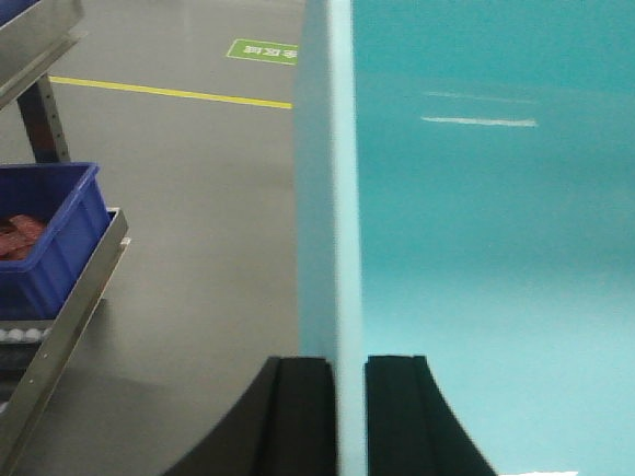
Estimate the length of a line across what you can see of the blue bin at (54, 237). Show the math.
True span ≈ 37.1 cm
Opposite edges: (54, 164), (54, 316)
Apparent span = 316 − 164 = 152 px
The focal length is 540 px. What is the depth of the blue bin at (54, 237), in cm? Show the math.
Distance from the camera = focal length × true span / apparent span = 540 × 37.1 / 152 = 131.8 cm
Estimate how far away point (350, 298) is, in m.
0.110
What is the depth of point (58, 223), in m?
1.179
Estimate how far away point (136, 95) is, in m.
2.602
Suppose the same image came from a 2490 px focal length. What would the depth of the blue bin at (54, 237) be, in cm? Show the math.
Distance from the camera = focal length × true span / apparent span = 2490 × 37.1 / 152 = 607.8 cm
